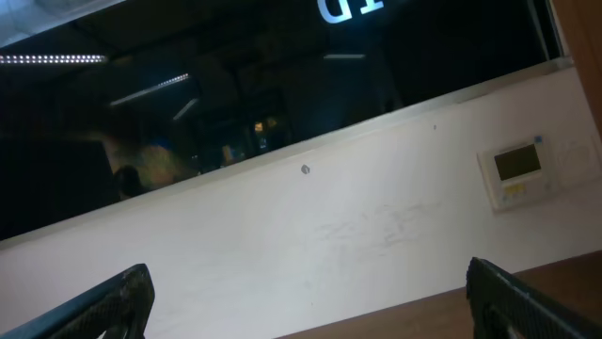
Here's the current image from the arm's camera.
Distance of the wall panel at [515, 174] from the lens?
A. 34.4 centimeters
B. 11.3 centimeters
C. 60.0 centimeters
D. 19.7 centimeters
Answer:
C
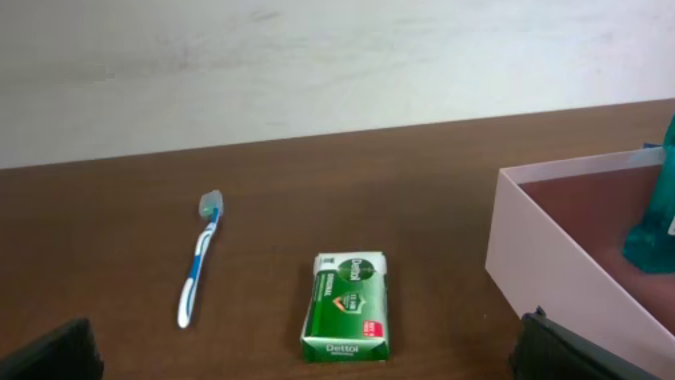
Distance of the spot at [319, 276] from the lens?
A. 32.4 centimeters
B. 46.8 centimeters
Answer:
A
